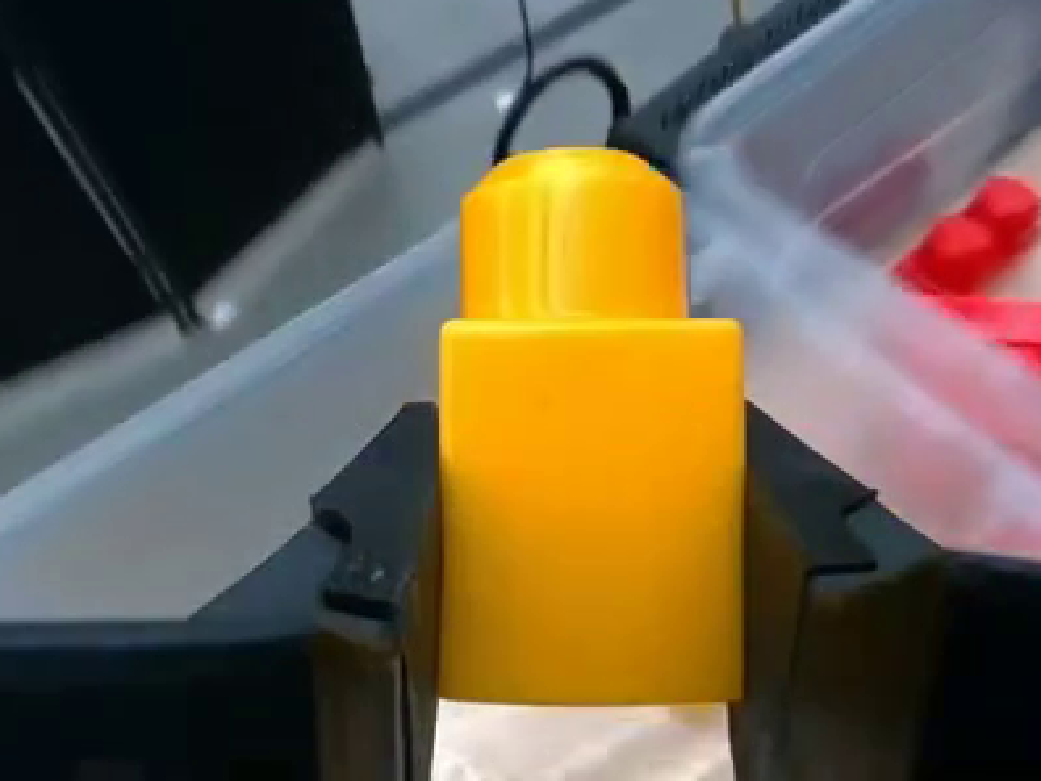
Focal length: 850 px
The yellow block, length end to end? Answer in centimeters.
5.7
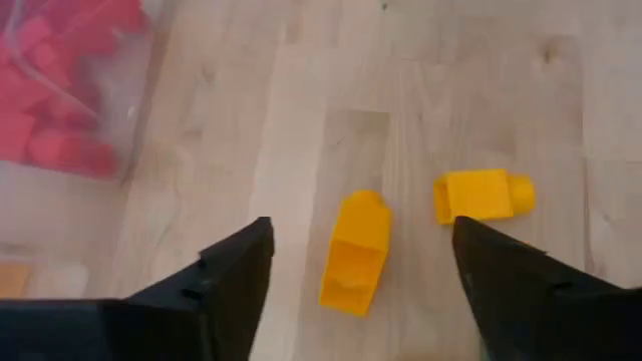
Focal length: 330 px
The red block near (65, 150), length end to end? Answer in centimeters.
5.5
